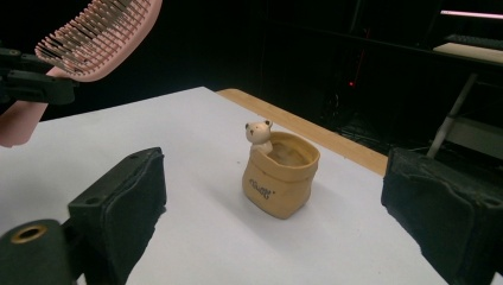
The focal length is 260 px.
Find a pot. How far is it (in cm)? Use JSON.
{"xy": [280, 173], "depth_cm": 26.7}
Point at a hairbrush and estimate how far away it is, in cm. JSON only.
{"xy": [97, 36], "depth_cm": 21.6}
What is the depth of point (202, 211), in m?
0.302
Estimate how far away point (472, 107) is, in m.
1.301
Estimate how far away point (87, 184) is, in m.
0.326
